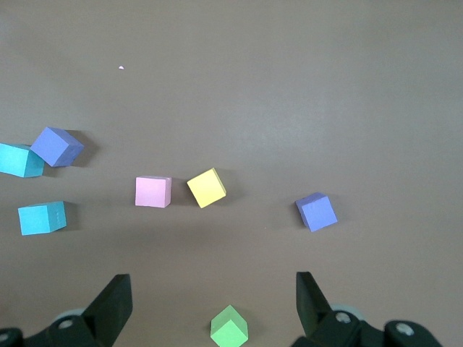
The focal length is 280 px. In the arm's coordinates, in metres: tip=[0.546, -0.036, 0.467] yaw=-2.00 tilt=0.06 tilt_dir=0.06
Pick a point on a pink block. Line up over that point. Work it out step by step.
Pink block: pixel (153, 189)
Where the gripper would land: (232, 187)
Error right in the image ≈ -0.160 m
Error up in the image ≈ 0.004 m
Image right, in the arm's axes = (cos(yaw), sin(yaw)) = (cos(-2.00), sin(-2.00)) = (-0.416, -0.909)
Image up, in the arm's axes = (-sin(yaw), cos(yaw)) = (0.909, -0.416)
Move = error right · image right + error up · image up = -0.160 · (-0.416, -0.909) + 0.004 · (0.909, -0.416) = (0.070, 0.144) m
Goal = tip + move = (0.546, -0.036) + (0.070, 0.144) = (0.616, 0.108) m
Distance to move = √(0.070² + 0.144²) = 0.160 m
Lined up already (within 0.02 m)? 0.160 ≥ 0.02, so no
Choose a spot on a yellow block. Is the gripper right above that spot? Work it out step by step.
Yellow block: pixel (207, 189)
Where the gripper would land: (232, 187)
Error right in the image ≈ -0.048 m
Error up in the image ≈ 0.002 m
Image right, in the arm's axes = (cos(yaw), sin(yaw)) = (cos(-2.00), sin(-2.00)) = (-0.416, -0.909)
Image up, in the arm's axes = (-sin(yaw), cos(yaw)) = (0.909, -0.416)
Move = error right · image right + error up · image up = -0.048 · (-0.416, -0.909) + 0.002 · (0.909, -0.416) = (0.022, 0.043) m
Goal = tip + move = (0.546, -0.036) + (0.022, 0.043) = (0.568, 0.007) m
Distance to move = √(0.022² + 0.043²) = 0.048 m
Lined up (within 0.02 m)? 0.048 ≥ 0.02, so no
